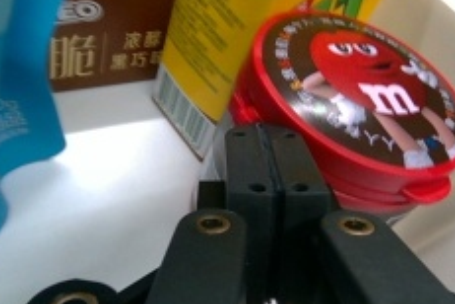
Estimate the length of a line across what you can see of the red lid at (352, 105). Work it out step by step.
True span ~ 5.5 cm
Edge pixels: (257, 37), (448, 173)
Apparent span = sqrt((448 - 257)**2 + (173 - 37)**2) = 234 px
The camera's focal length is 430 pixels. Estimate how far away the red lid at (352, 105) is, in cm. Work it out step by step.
Distance = focal length * true span / apparent span = 430 * 5.5 / 234 = 10.1 cm
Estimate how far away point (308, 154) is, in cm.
8.6
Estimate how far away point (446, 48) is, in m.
0.15
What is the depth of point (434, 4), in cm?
15.6
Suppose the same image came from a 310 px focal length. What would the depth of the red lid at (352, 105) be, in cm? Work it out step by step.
Distance = focal length * true span / apparent span = 310 * 5.5 / 234 = 7.3 cm
